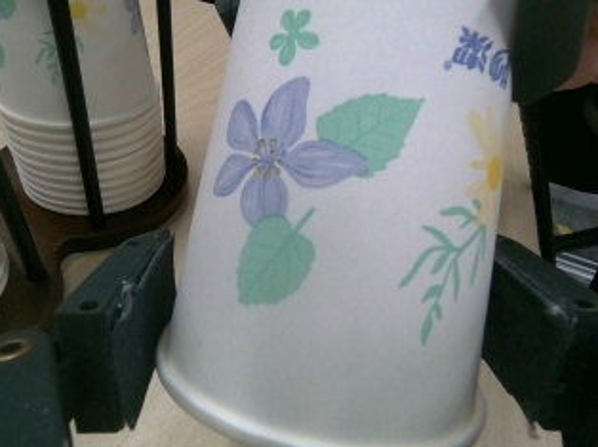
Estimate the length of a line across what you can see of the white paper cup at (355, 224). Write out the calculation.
True span ≈ 4.7 cm
Edges: (196, 211), (494, 236)
Apparent span = sqrt((494 - 196)^2 + (236 - 211)^2) = 299 px
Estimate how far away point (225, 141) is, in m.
0.07
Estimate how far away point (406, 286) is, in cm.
5.4
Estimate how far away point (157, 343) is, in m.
0.08
